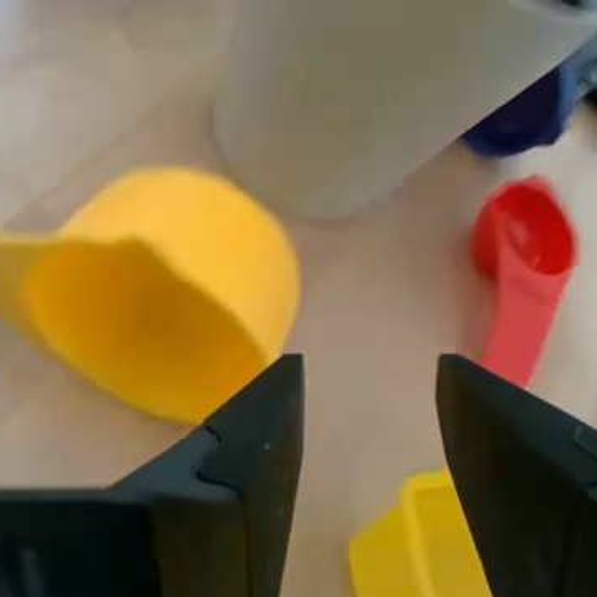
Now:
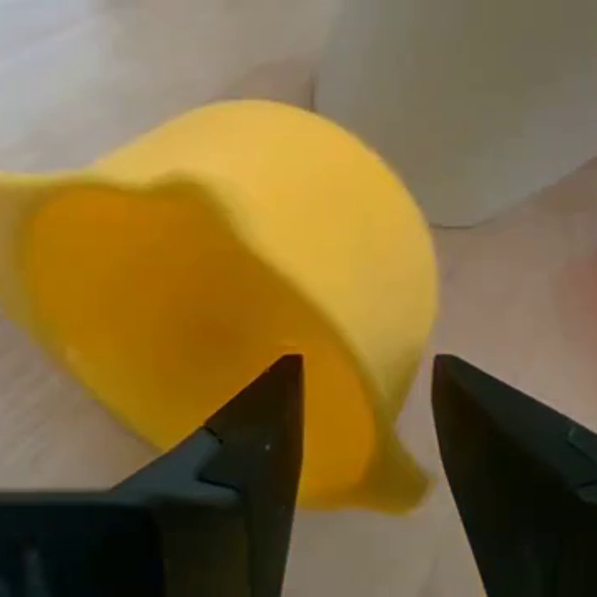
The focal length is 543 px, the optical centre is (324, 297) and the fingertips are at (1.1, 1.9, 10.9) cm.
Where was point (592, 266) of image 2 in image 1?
[442, 242]
